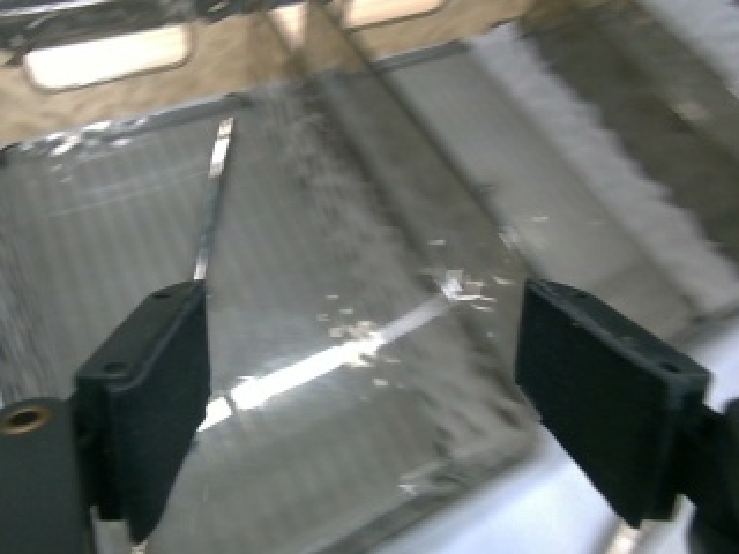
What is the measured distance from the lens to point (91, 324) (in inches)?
8.91

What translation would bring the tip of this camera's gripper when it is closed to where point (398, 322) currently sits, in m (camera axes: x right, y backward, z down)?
(0.015, -0.145, 0.015)

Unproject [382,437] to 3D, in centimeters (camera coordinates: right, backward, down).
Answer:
(0.5, -23.7, 7.5)

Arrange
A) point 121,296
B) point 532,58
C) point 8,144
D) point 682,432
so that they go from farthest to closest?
point 532,58, point 8,144, point 121,296, point 682,432

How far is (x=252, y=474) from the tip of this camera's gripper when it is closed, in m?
0.14

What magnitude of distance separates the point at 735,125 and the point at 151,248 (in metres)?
0.34

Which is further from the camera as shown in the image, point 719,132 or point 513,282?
point 719,132

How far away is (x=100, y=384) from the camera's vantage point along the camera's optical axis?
0.204 feet

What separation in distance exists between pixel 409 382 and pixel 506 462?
0.286 feet

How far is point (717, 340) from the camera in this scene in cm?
31.3

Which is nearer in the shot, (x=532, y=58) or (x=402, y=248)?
(x=402, y=248)

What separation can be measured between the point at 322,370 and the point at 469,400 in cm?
7.6

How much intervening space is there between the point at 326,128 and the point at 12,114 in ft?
0.57

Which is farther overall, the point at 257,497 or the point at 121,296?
the point at 121,296

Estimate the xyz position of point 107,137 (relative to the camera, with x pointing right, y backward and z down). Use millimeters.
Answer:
(-152, -278, -81)

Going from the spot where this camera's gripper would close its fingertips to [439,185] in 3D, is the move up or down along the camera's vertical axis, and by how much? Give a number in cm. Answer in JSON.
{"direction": "up", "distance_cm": 5.0}

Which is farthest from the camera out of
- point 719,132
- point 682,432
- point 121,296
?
point 719,132

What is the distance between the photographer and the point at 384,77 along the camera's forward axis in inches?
9.59

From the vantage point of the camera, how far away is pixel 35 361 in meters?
0.19

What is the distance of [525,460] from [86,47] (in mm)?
279

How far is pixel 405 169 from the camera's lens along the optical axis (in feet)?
0.85

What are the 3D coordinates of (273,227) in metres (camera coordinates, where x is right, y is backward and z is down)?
(-0.054, -0.276, -0.028)

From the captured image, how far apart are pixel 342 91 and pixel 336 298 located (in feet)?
0.38

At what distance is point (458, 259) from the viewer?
0.811 ft

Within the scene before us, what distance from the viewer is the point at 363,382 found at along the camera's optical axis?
0.810 feet

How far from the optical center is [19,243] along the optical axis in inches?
9.21

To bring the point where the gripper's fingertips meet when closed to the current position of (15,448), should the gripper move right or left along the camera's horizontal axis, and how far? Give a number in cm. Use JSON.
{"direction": "left", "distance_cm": 4.1}
